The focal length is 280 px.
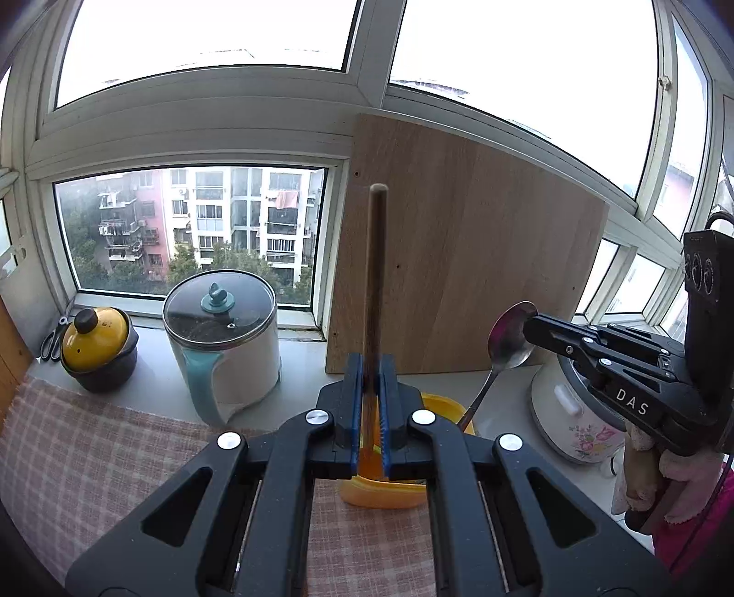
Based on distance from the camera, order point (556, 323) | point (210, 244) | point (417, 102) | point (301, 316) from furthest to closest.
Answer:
point (301, 316)
point (210, 244)
point (417, 102)
point (556, 323)

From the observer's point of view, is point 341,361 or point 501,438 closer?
point 501,438

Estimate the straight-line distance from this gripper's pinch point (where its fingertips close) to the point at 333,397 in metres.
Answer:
0.041

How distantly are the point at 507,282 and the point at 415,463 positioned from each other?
0.458 m

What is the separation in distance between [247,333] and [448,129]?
381 mm

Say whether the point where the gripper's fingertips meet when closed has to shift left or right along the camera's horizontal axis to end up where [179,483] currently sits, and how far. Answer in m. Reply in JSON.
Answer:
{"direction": "left", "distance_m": 0.046}

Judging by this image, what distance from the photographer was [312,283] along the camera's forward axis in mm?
537

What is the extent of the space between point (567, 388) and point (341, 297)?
0.391m

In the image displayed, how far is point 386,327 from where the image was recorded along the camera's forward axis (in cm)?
45.2

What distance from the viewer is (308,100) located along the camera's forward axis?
0.988 ft

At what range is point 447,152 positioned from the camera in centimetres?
34.5

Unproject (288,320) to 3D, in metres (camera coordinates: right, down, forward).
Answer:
(-0.157, 0.060, 0.541)

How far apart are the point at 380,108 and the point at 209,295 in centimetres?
35.1

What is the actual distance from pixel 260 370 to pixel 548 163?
2.081 feet

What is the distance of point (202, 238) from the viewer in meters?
0.450

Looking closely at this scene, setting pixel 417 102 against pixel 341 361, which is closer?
pixel 417 102

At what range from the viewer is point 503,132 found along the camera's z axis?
15.98 inches

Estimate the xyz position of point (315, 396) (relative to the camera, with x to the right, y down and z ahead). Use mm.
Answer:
(-85, 172, 431)

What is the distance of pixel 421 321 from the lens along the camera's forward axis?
458 millimetres

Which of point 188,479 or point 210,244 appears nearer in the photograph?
point 188,479

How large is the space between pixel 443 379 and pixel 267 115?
0.529 m

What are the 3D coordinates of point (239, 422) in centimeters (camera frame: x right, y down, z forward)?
(-19.0, 19.5, 35.3)

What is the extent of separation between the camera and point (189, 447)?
0.957ft

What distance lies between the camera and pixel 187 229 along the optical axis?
0.433 meters

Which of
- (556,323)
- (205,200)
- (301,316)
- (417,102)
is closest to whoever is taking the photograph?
(556,323)

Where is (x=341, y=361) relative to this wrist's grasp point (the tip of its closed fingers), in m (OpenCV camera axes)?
(-0.045, 0.085, 0.336)

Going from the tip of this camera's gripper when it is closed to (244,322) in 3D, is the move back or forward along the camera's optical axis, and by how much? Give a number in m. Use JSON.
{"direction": "forward", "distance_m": 0.197}
